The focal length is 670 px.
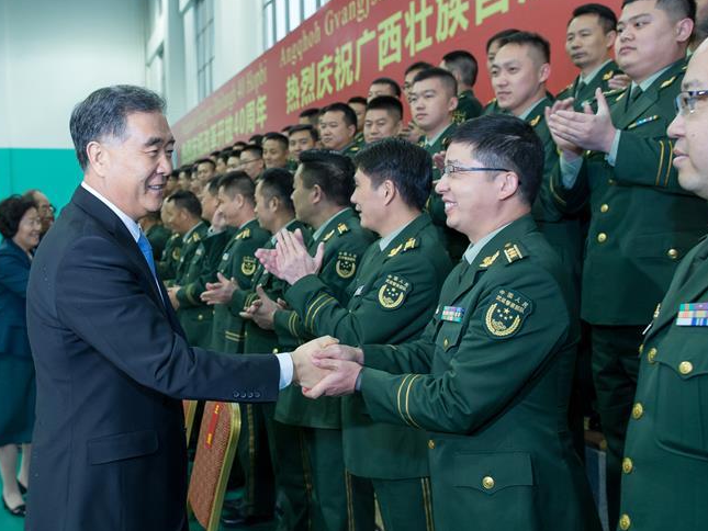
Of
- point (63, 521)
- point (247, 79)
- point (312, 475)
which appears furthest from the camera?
point (247, 79)

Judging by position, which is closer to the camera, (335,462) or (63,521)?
(63,521)

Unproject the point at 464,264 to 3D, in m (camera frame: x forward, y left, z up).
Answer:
(1.69, -0.27, 0.00)

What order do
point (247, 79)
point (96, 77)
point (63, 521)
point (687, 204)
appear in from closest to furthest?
point (63, 521)
point (687, 204)
point (247, 79)
point (96, 77)

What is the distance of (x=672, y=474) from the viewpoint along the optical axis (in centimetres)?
110

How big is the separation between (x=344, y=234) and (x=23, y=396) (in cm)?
200

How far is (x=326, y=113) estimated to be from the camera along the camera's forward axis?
13.2 ft

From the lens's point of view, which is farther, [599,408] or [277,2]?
[277,2]

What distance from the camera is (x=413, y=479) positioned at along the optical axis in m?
2.01

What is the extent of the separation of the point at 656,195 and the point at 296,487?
5.81ft

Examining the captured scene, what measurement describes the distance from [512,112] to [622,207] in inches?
32.6

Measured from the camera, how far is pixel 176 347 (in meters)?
1.43

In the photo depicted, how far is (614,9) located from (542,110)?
2.36 ft

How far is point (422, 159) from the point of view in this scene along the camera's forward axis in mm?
2183

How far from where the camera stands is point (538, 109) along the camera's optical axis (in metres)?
2.77

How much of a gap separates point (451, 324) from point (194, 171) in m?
5.63

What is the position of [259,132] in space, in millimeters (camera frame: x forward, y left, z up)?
(7764, 1102, 1555)

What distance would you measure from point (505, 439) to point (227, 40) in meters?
10.1

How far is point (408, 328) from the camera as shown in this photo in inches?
80.2

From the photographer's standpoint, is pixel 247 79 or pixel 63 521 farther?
pixel 247 79

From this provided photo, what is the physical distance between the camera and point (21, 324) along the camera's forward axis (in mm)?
3339

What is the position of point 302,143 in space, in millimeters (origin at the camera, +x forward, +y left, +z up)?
(4548, 352, 832)

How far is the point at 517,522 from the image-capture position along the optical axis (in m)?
1.45
